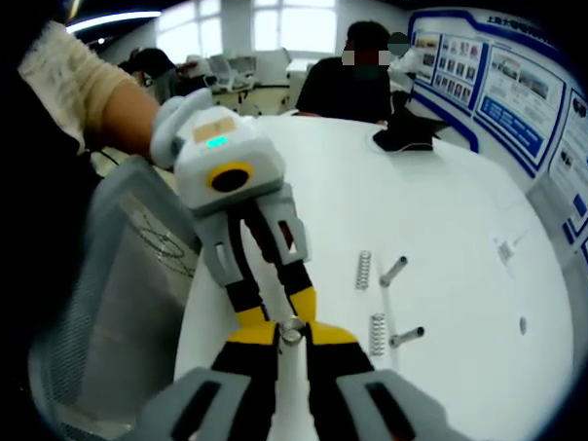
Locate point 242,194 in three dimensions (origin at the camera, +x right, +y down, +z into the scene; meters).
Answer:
(-0.037, -0.019, 0.145)

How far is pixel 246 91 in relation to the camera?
2.320 m

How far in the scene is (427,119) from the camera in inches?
15.53

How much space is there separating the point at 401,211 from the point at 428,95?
12.195ft

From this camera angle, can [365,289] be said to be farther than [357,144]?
No

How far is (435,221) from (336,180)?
21.3 cm

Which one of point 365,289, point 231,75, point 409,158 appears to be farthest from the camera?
point 231,75

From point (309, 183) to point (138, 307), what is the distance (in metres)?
0.344

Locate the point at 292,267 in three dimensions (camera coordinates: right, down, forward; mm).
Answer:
(-1, 35, 150)

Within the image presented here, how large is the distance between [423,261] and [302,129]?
0.453 m

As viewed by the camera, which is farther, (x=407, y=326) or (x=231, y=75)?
(x=231, y=75)

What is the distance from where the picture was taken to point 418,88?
9.008ft

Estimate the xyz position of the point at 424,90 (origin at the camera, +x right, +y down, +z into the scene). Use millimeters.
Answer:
(2336, -2357, 2552)

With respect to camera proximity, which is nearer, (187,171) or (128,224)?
(187,171)

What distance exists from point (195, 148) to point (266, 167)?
0.149 feet

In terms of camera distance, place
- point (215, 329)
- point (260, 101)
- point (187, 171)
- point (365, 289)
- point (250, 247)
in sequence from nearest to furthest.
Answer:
point (187, 171)
point (215, 329)
point (365, 289)
point (250, 247)
point (260, 101)

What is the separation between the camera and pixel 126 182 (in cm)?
18.4

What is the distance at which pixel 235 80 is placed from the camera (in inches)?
79.34

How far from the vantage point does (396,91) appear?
1.623m

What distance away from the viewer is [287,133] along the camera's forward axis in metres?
0.517

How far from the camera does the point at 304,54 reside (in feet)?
10.402

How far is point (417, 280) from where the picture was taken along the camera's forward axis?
0.247m

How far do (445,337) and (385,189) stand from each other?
0.952 feet
